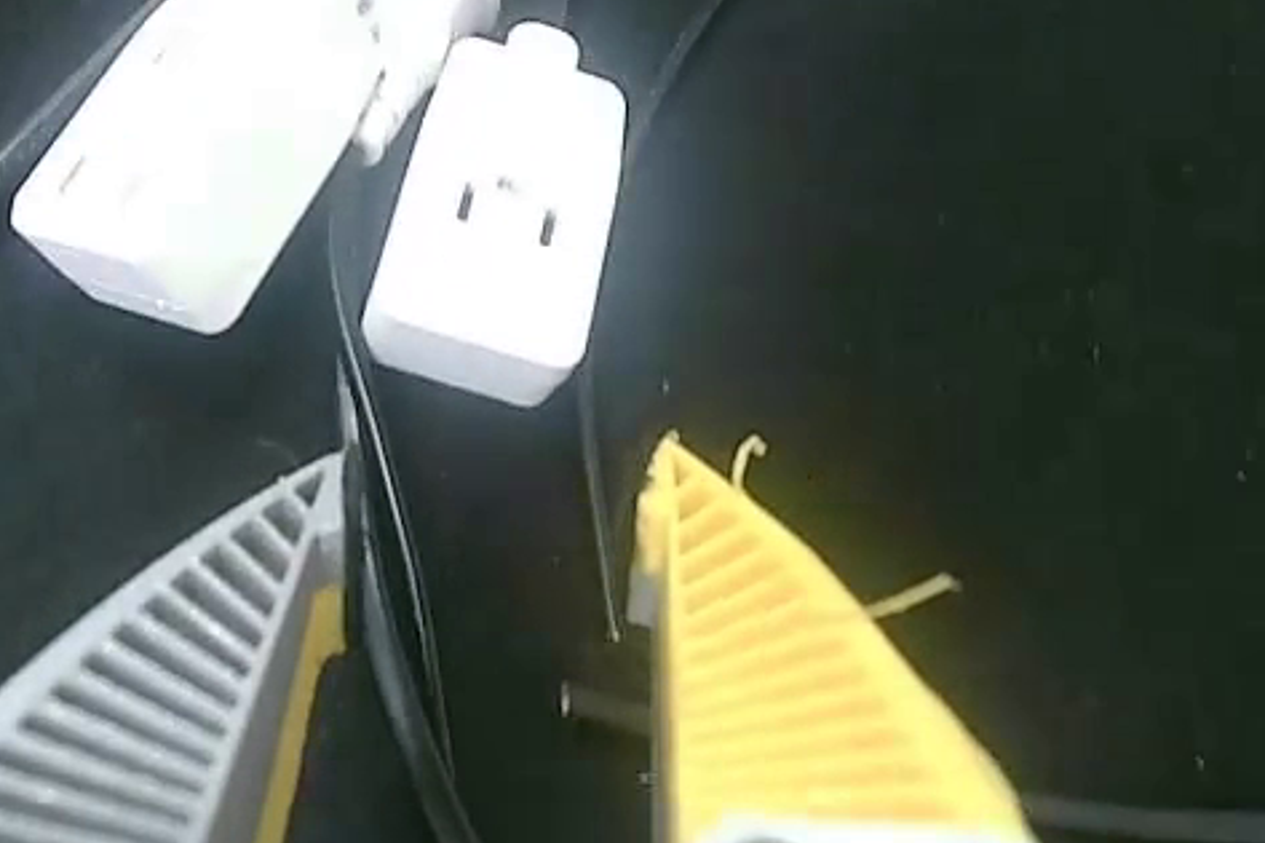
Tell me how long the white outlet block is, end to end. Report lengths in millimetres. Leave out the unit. 58
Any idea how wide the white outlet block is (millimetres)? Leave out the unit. 30
